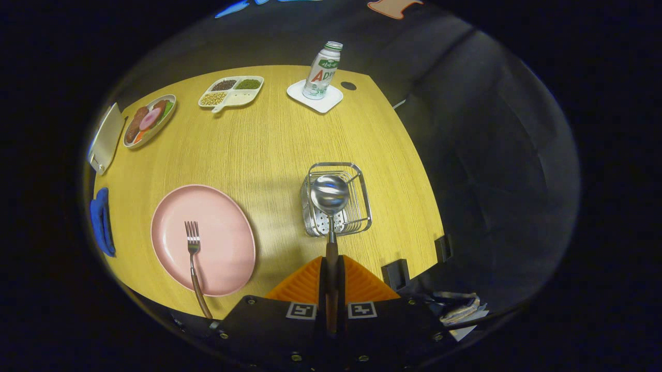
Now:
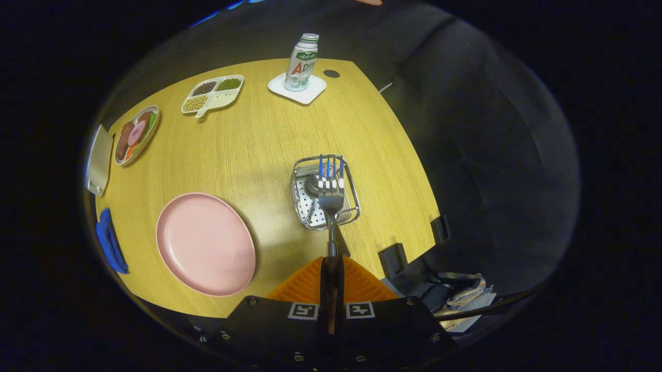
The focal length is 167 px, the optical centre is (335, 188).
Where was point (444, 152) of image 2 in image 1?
[451, 171]
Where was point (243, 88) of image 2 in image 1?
[262, 89]
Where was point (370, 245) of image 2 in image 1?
[374, 258]
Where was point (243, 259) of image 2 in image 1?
[242, 259]
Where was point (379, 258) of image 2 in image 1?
[382, 272]
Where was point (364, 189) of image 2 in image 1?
[373, 203]
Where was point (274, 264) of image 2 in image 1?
[272, 269]
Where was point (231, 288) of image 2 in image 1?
[225, 288]
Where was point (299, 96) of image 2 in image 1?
[316, 104]
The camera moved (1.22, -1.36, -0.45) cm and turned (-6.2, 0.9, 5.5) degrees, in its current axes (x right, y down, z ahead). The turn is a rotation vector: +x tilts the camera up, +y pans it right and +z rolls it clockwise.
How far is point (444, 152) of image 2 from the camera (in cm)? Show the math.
Match in image 1: (451, 171)
Lens distortion: too large to triangulate
Depth by eye ~ 49.0 cm
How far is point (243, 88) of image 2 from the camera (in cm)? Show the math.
Match in image 1: (262, 89)
Lens distortion: too large to triangulate
Depth by eye ~ 30.6 cm
